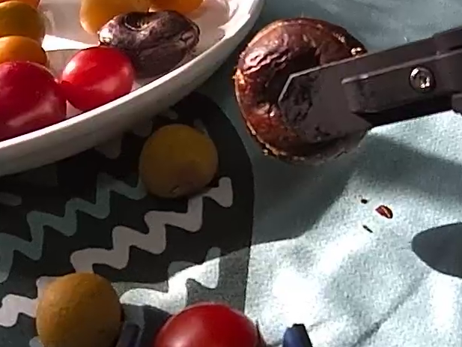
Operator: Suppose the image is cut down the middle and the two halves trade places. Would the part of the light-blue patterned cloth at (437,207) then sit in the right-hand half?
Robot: no
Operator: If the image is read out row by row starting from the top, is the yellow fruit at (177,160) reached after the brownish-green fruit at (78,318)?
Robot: no
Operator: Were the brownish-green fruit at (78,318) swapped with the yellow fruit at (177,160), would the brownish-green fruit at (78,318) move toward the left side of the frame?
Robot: no
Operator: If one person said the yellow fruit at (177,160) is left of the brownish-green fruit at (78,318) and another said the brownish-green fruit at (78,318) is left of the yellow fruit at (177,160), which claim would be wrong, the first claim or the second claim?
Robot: the first claim
